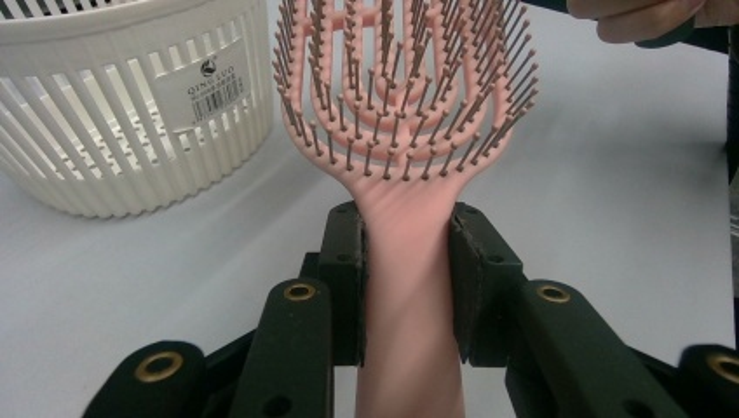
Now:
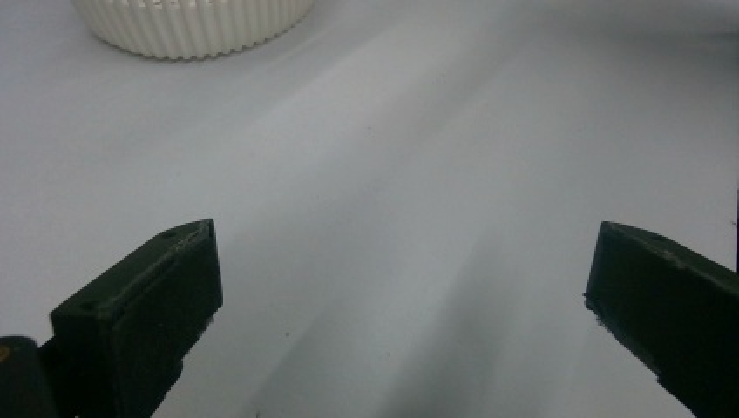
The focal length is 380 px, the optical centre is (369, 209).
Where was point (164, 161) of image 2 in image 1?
[79, 362]
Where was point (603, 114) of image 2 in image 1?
[580, 260]
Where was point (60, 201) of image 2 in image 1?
out of view
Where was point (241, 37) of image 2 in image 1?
[185, 190]
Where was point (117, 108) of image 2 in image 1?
[39, 288]
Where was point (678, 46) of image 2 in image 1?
[660, 161]
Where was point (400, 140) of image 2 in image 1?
hidden
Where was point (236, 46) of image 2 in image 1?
[180, 198]
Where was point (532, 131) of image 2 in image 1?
hidden
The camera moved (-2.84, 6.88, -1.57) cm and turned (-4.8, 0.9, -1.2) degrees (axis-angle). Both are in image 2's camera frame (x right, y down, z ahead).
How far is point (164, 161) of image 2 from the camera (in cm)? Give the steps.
Same point in image 1: (79, 362)
Lens distortion: small
Without the rotation = (79, 362) rotated by (4.8, -0.9, 1.2) degrees = (75, 322)
Shift in y = 322 - 161 = 161 px
Pixels from centre = 322 - 209 = 113 px
Depth = (focal length · move down - pixels from centre · move ahead) / shift = (380 · 6.88 - 113 · (-1.57)) / 161 = (2614.4 - (-177.41)) / 161 = 2791.81 / 161 = 17.3 cm
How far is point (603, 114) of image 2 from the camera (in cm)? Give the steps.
Same point in image 1: (580, 260)
Lens distortion: small
Without the rotation = (580, 260) rotated by (4.8, -0.9, 1.2) degrees = (570, 232)
Shift in y = 232 - 114 = 118 px
Pixels from centre = 232 - 209 = 23 px
Depth = (focal length · move down - pixels from centre · move ahead) / shift = (380 · 6.88 - 23 · (-1.57)) / 118 = (2614.4 - (-36.11)) / 118 = 2650.51 / 118 = 22.5 cm
